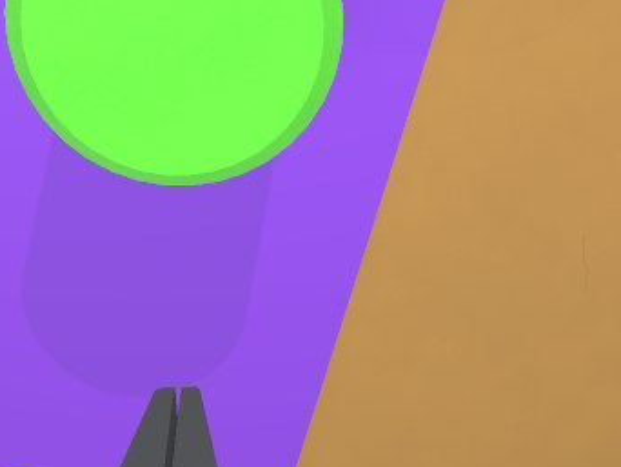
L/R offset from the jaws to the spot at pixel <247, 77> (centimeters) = right by 0.9
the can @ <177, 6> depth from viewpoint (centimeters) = 17.5
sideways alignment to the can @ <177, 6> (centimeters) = left by 0.4
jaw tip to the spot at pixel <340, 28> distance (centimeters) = 9.4
